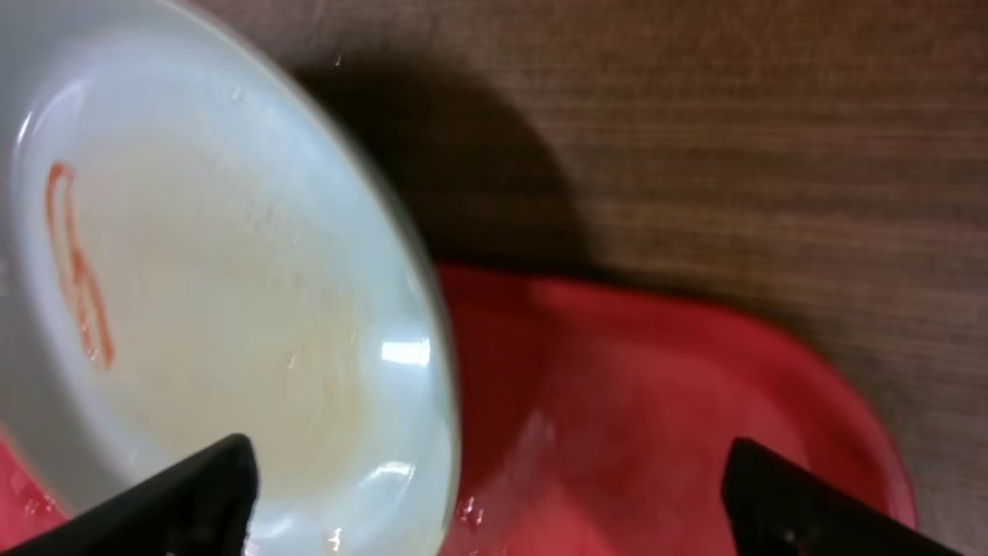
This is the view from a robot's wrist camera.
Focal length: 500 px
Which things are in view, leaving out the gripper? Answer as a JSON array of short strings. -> ["white dish with orange-red smears", "red tray-like object", "brown wood-grain surface"]
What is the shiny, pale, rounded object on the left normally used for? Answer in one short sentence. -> It is normally used for serving or holding food.
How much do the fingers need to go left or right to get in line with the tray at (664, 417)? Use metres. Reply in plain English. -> Best guess: 0.043 m right.
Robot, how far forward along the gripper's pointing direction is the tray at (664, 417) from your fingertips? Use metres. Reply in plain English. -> Approx. 0.025 m.
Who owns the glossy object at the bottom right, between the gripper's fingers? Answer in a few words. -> Can't tell from the photo.
